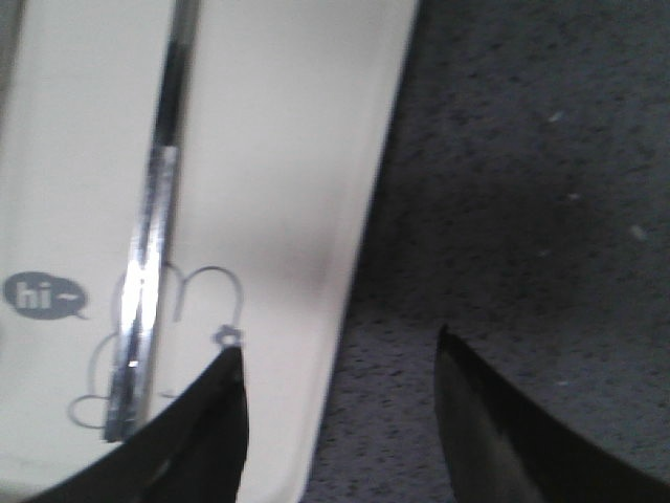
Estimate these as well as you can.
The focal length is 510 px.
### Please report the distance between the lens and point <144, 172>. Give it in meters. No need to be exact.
0.19 m.

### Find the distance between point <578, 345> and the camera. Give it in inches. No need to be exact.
8 in.

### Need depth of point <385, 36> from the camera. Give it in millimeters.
188 mm.

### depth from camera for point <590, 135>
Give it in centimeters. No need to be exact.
20 cm.

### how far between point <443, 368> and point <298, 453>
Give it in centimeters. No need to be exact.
12 cm.

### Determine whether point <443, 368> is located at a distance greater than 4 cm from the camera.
Yes.

